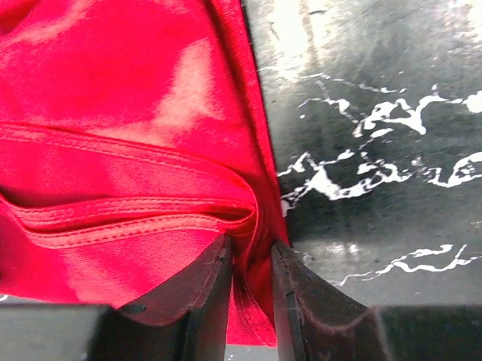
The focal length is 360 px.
1. gripper has to go left to reach the red cloth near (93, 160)? Answer yes or no.
Yes.
2. Report the distance the red cloth lies ahead of the fingertips along the gripper's heading. (Unit: inches) Reply in plain English.
1.4 inches or so.
